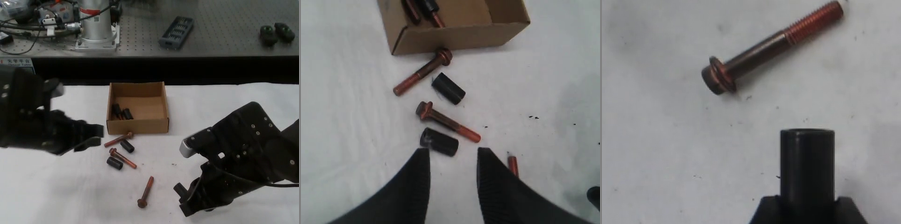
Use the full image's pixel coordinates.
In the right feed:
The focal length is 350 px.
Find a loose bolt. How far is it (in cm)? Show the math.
Location: (772, 47)
Edge pixels: (705, 82), (841, 19)
Apparent size = sqrt((841 - 705)^2 + (82 - 19)^2) = 150 px
True size ≈ 7.3 cm
Depth = focal length * true size / apparent size = 350 * 7.3 / 150 = 17.0 cm
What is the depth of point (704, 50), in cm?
18.8
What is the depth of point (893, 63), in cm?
16.3
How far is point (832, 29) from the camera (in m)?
0.172
